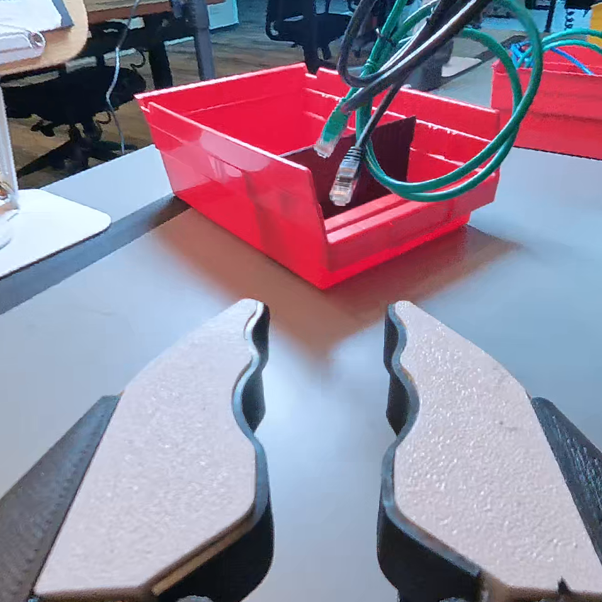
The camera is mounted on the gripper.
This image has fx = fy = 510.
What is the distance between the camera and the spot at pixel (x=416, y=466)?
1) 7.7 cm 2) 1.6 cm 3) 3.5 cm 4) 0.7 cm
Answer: 1
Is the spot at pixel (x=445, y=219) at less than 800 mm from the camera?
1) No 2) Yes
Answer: 2
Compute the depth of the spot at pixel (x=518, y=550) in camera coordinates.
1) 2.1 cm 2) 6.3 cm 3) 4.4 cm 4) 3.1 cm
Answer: 2
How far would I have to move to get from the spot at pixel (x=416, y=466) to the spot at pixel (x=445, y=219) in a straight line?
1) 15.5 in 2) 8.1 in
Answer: 1
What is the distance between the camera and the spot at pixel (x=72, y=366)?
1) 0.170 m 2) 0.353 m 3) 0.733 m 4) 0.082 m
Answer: 2
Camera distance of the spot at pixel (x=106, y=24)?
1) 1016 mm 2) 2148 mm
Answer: 2
